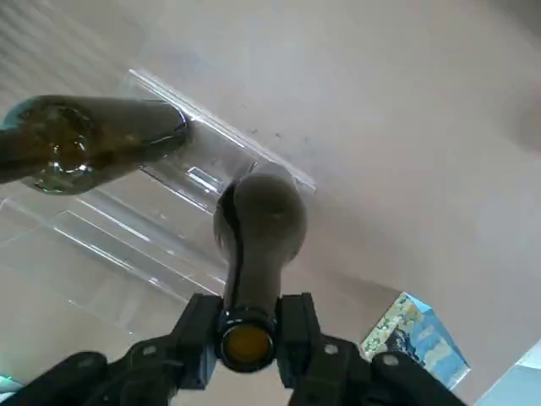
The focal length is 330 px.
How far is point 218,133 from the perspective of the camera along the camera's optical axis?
459 millimetres

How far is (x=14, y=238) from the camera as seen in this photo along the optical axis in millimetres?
503

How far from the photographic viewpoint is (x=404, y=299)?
1.672ft

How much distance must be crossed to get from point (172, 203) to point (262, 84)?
0.215m

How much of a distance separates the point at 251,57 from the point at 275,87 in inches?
1.99

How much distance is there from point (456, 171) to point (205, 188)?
1.197ft

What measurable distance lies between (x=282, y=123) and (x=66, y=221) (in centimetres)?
35.9

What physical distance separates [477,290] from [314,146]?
351 millimetres

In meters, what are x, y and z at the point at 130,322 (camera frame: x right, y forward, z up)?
(-0.238, 0.542, -0.194)

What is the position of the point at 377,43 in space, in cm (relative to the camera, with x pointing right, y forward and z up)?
(13.7, 42.6, 21.4)

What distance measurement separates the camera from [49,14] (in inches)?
16.56

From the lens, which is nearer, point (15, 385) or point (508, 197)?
point (508, 197)

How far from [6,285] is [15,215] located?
12.6cm

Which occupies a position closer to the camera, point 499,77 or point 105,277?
point 499,77

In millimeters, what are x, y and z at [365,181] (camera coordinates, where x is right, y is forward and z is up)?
(134, 475, 36)

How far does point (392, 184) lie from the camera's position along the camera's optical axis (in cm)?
47.6

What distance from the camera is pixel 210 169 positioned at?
1.549 ft

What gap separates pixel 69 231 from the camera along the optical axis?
0.499 metres

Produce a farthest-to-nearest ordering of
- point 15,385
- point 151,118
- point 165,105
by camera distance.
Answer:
point 15,385
point 165,105
point 151,118

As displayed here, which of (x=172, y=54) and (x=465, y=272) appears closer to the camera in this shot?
(x=172, y=54)

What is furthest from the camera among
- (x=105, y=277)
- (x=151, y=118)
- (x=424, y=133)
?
(x=105, y=277)

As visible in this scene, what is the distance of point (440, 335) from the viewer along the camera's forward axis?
42.3 centimetres

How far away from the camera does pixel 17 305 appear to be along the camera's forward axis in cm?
53.5
